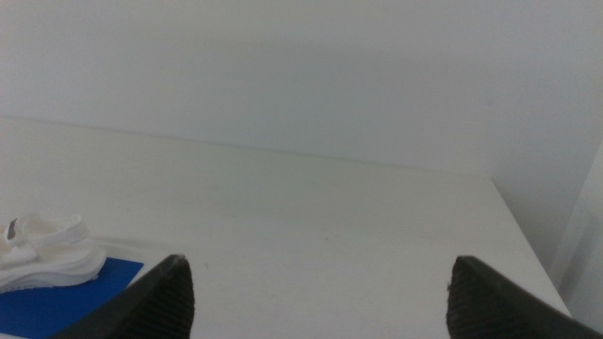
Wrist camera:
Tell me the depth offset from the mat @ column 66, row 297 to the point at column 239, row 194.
Approximately 17.0 centimeters.

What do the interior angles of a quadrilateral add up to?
360 degrees

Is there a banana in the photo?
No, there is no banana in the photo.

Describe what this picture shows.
A mostly empty pale surface in front of a plain wall, with a white object and something flat and blue at the left and two dark gripper fingers at the bottom.

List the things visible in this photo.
White object, flat blue item, pale surface, wall, two dark gripper fingers

